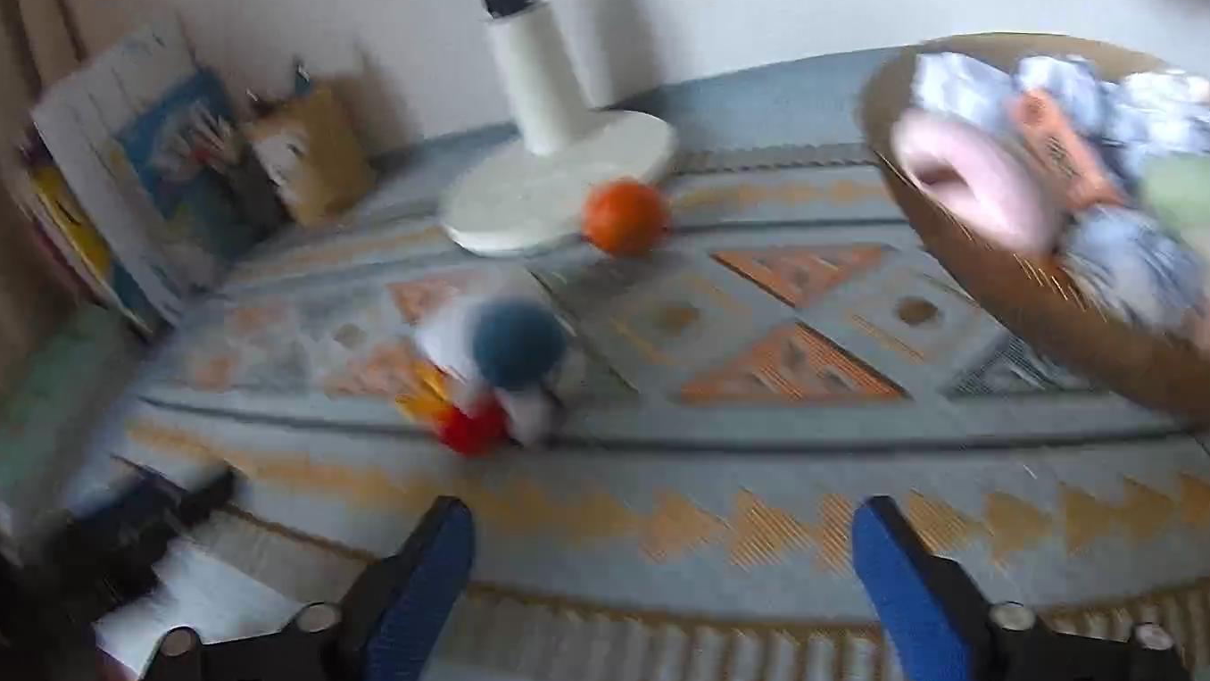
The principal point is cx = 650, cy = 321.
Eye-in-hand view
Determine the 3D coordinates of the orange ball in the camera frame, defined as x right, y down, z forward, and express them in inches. (-0.6, -2.5, 9.9)
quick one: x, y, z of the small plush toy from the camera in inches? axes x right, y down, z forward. (-2.2, 0.2, 7.7)
